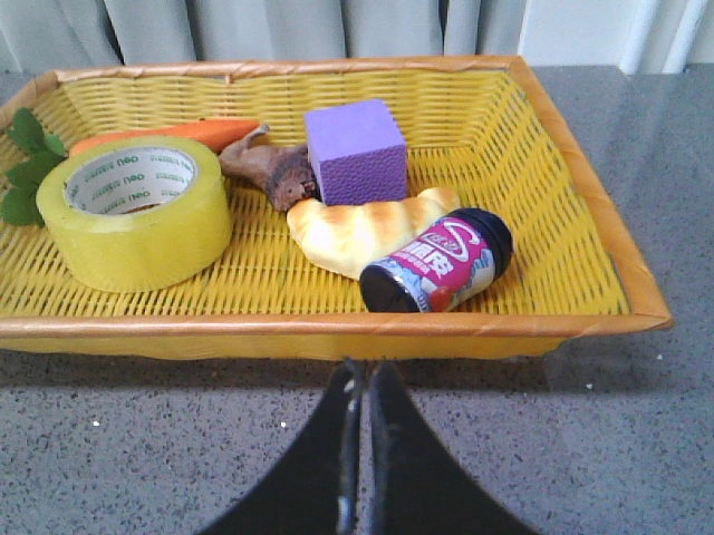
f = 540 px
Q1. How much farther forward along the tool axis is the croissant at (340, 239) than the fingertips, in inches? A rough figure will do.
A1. 8 inches

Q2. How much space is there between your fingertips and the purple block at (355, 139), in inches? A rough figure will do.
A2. 11 inches

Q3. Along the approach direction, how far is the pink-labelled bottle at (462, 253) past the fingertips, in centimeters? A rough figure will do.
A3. 17 centimeters

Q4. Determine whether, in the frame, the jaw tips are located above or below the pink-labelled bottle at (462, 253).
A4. below

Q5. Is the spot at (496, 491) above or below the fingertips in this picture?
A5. below

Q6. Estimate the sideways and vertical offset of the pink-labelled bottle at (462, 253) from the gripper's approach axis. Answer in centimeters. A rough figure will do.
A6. 6 centimeters right, 3 centimeters down

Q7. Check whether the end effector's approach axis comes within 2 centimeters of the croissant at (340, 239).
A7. no

